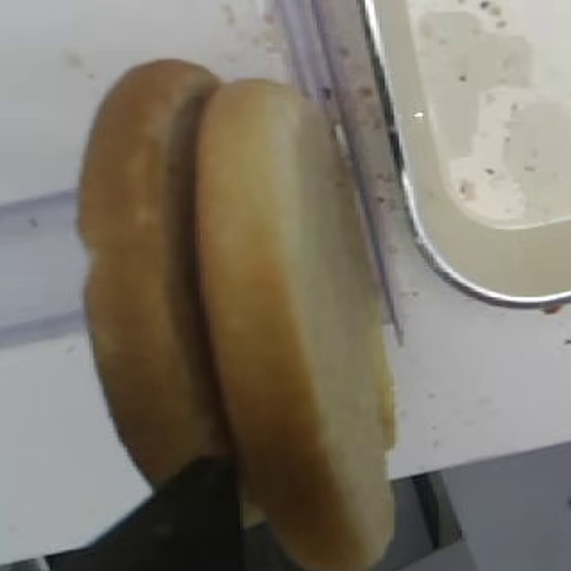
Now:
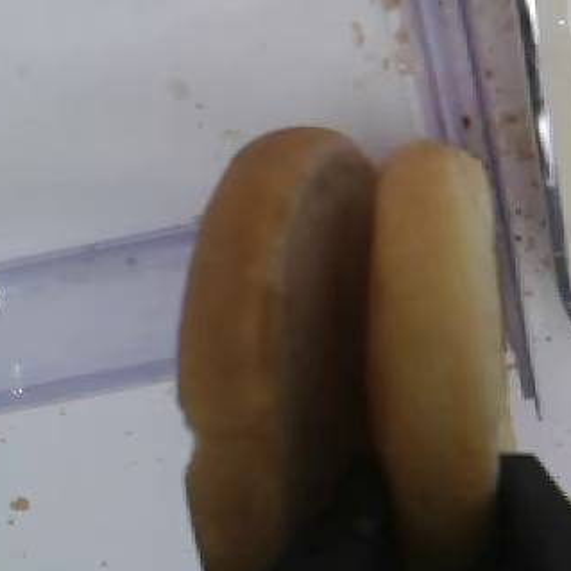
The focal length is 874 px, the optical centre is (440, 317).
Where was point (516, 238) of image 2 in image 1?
[379, 200]
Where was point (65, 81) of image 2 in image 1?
out of view
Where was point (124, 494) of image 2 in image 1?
[27, 456]
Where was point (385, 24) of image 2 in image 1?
[253, 7]
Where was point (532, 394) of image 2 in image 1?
[402, 343]
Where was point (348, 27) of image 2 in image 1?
[220, 10]
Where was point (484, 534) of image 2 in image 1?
moved
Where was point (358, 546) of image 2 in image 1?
on the gripper
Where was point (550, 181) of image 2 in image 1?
[392, 131]
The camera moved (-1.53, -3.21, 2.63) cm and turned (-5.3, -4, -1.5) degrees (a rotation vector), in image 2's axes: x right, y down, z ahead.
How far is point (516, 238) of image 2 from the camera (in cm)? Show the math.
In image 1: (379, 200)
Lens distortion: small
Corrected for the turn = (379, 200) rotated by (5.3, 4, 1.5) degrees = (444, 116)
Disparity in y = 116 - 238 = -122 px
Pixels from centre = 116 - 317 = -201 px
Depth = (focal length × move down - pixels from centre × move ahead) / disparity = (874 × (-3.21) - (-201) × 2.63) / (-122) = (-2805.54 - (-528.63)) / (-122) = -2276.91 / (-122) = 18.7 cm
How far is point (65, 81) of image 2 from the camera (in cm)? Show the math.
In image 1: out of view, so can't triangulate
Depth ≈ 16.4 cm
